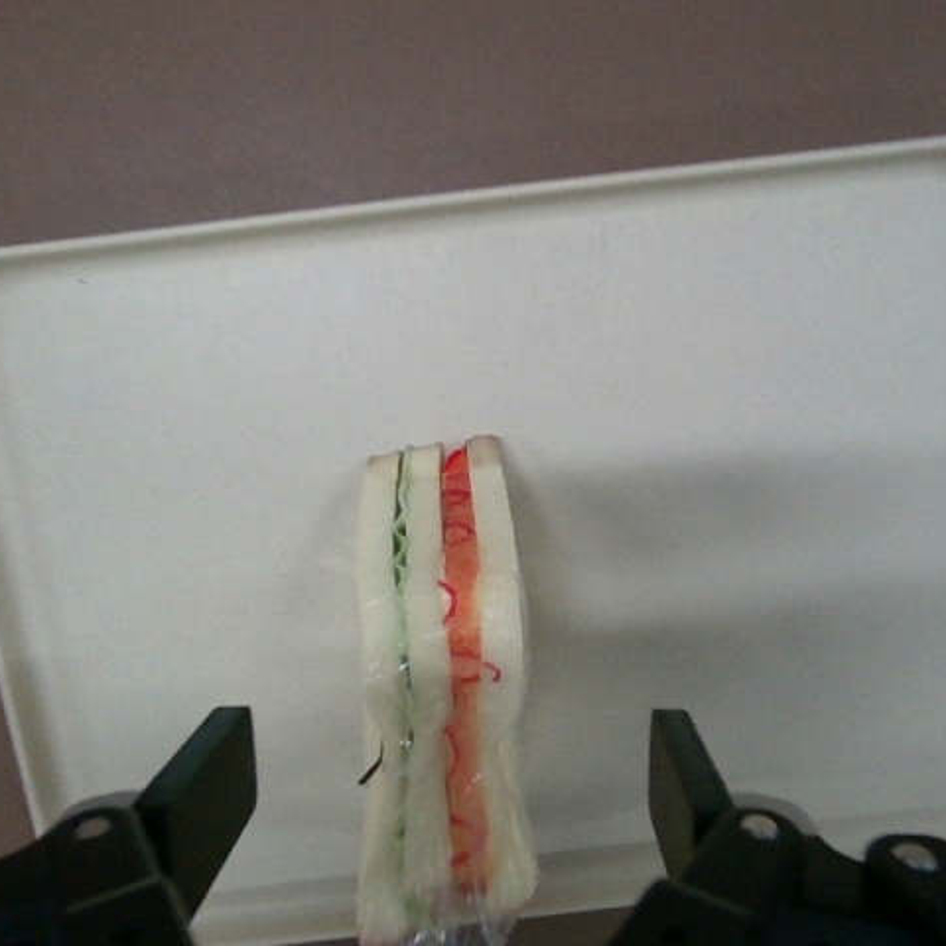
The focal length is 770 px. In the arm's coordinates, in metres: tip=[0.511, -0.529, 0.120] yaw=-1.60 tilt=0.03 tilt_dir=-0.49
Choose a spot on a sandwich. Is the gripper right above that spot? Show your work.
Sandwich: at (442, 671)
Going straight down, the gripper lands at: (466, 647)
Gap right in the image ~ -0.007 m
Gap up in the image ~ -0.005 m
Image right, in the arm's axes = (cos(yaw), sin(yaw)) = (cos(-1.60), sin(-1.60)) = (-0.029, -1.000)
Image up, in the arm's axes = (-sin(yaw), cos(yaw)) = (1.000, -0.029)
Move = gap right * image right + gap up * image up = -0.007 * (-0.029, -1.000) + (-0.005) * (1.000, -0.029) = (-0.005, 0.007) m
New position = tip + move = (0.511, -0.529) + (-0.005, 0.007) = (0.506, -0.522) m
Distance to move = sqrt((-0.005)**2 + 0.007**2) = 0.009 m
Lined up (within 0.02 m)? 0.009 < 0.02, so yes
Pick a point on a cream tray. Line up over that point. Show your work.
Cream tray: at (783, 414)
Going straight down, the gripper lands at: (466, 647)
Gap right in the image ~ 0.110 m
Gap up in the image ~ 0.060 m
Image right, in the arm's axes = (cos(yaw), sin(yaw)) = (cos(-1.60), sin(-1.60)) = (-0.029, -1.000)
Image up, in the arm's axes = (-sin(yaw), cos(yaw)) = (1.000, -0.029)
Move = gap right * image right + gap up * image up = 0.110 * (-0.029, -1.000) + 0.060 * (1.000, -0.029) = (0.057, -0.112) m
New position = tip + move = (0.511, -0.529) + (0.057, -0.112) = (0.568, -0.641) m
Distance to move = sqrt(0.057**2 + (-0.112)**2) = 0.126 m
Lined up to begin with (within 0.02 m)? 0.126 >= 0.02, so no
